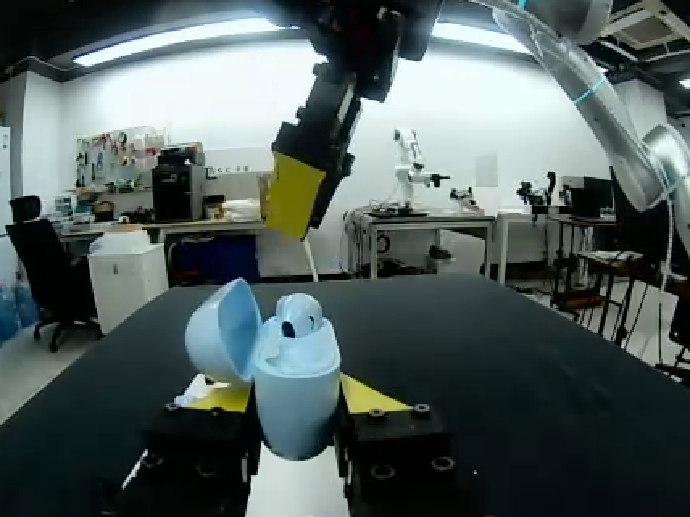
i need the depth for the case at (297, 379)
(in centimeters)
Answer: 8.6
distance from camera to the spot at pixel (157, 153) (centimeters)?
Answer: 276.6
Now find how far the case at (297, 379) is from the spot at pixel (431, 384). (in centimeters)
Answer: 27.6
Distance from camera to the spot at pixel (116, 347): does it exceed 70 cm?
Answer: No
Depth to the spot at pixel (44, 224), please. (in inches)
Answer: 57.6
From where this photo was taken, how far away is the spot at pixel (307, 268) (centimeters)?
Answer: 320.3
